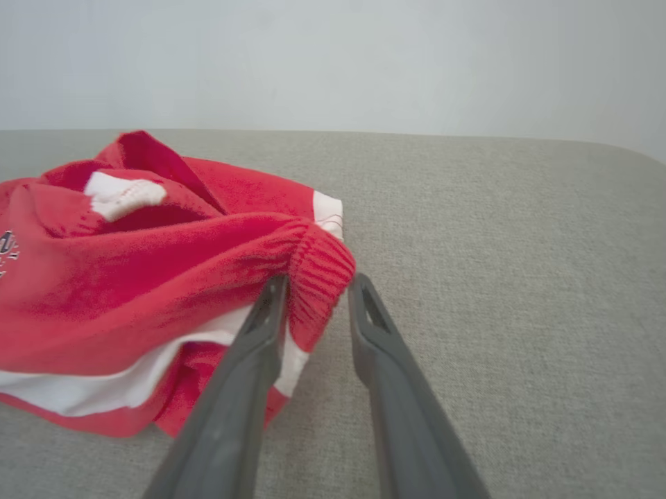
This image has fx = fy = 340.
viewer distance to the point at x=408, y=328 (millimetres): 174
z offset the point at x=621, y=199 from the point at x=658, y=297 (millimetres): 84
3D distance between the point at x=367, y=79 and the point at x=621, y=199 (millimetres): 382
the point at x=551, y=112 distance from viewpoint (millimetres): 513
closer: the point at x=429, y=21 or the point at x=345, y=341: point at x=345, y=341
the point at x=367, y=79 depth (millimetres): 531
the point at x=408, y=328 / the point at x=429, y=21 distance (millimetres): 473
